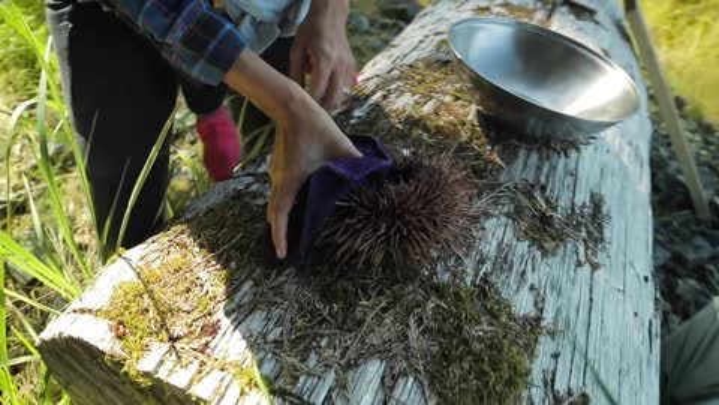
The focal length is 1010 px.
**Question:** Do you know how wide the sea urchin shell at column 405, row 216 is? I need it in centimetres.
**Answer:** 14.3 centimetres

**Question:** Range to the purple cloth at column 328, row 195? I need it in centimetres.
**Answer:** 89.2 centimetres

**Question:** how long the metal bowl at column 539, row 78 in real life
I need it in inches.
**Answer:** 9.5 inches

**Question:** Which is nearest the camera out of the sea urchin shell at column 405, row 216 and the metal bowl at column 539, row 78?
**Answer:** the sea urchin shell

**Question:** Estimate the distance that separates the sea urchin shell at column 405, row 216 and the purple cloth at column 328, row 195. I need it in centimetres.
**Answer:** 7.0 centimetres

